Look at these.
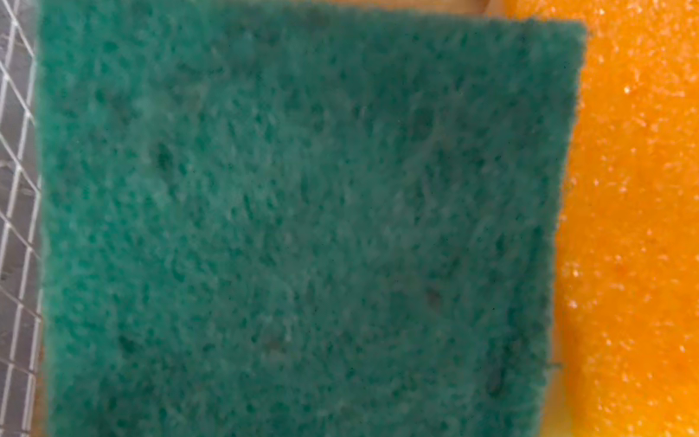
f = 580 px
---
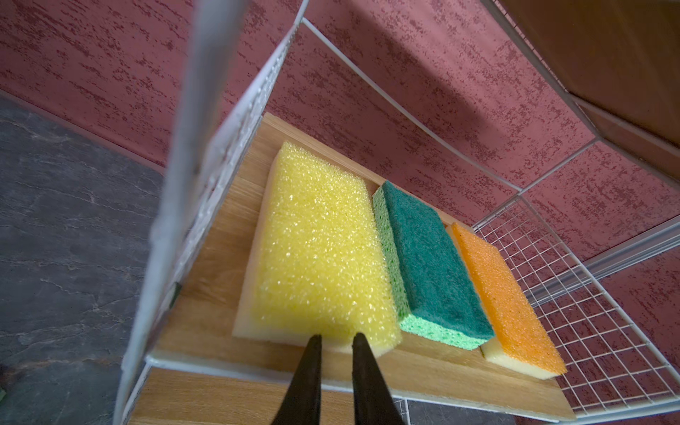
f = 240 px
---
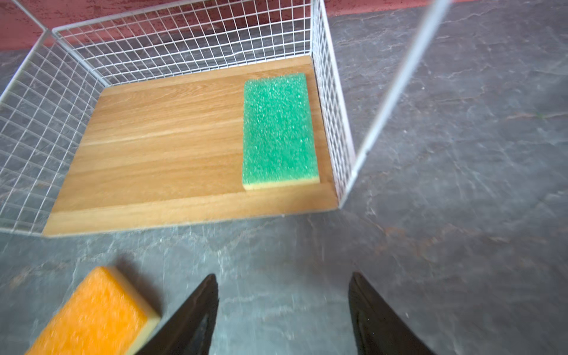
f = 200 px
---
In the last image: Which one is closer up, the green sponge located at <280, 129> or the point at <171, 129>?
the green sponge located at <280, 129>
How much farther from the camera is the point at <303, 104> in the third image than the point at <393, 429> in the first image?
0.124 meters
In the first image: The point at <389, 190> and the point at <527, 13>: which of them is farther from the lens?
the point at <527, 13>
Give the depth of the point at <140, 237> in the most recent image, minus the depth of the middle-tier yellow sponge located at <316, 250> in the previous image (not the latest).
0.082 meters
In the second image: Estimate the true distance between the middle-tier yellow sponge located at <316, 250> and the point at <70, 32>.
approx. 0.453 meters
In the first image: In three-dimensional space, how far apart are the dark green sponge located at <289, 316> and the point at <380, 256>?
approx. 0.013 meters
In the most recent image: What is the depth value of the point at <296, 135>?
approx. 0.185 meters
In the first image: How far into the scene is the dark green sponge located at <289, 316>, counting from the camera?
approx. 0.072 meters
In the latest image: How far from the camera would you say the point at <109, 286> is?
approx. 0.166 meters
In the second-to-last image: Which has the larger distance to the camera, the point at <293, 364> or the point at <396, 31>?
the point at <396, 31>
